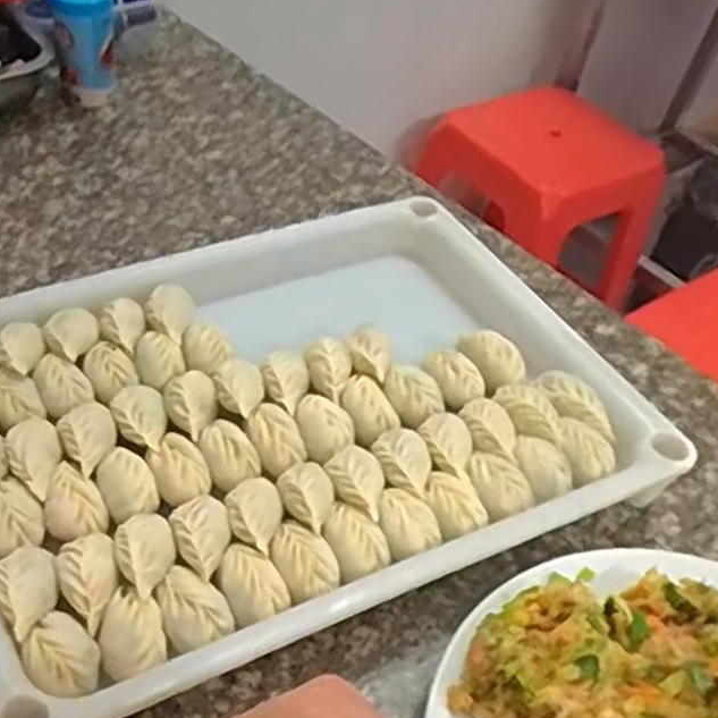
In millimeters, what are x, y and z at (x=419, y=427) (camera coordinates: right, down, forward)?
(32, 40, 470)

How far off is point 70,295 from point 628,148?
43.45 inches

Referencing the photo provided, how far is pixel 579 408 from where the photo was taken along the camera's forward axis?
0.487 metres

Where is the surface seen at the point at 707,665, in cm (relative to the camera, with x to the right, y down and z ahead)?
(15.1, 13.7, 37.7)

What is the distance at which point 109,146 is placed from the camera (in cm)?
69.4

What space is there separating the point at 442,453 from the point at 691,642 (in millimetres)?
143

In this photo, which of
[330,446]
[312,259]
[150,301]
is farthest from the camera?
[312,259]

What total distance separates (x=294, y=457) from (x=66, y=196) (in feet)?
1.082

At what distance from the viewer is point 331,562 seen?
1.266ft

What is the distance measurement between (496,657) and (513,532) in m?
0.074

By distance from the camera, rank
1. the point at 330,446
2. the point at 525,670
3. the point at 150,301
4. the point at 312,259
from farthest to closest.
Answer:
the point at 312,259 > the point at 150,301 > the point at 330,446 > the point at 525,670

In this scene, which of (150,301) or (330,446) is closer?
(330,446)

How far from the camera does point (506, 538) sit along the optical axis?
0.411 metres

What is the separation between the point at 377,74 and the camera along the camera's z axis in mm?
1454

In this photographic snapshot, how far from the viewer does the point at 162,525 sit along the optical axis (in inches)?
15.11

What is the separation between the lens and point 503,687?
352 mm

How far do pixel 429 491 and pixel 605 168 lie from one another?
40.08 inches

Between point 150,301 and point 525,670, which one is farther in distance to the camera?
point 150,301

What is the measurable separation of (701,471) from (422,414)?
177 mm

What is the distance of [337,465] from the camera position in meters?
0.426

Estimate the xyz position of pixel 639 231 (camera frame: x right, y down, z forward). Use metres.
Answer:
(0.447, -0.197, 1.469)

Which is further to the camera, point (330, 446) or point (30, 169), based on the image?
point (30, 169)

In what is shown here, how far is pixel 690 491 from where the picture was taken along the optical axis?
51.2 cm
